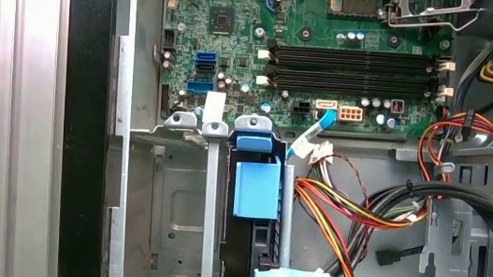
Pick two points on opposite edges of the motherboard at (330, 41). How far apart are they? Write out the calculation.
Actual span ≈ 24.2 cm
Edges: (163, 41), (452, 41)
Apparent span = 452 - 163 = 289 px
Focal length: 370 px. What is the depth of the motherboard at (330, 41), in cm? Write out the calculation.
Depth = focal length · actual span / apparent span = 370 · 24.2 / 289 = 31.0 cm
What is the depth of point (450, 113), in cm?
30.5
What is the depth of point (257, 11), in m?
0.310
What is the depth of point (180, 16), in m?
0.309
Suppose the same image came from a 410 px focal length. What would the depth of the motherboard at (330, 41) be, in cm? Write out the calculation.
Depth = focal length · actual span / apparent span = 410 · 24.2 / 289 = 34.3 cm
